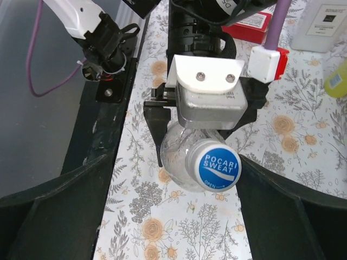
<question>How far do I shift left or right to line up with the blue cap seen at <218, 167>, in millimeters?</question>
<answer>27 mm right or so.</answer>
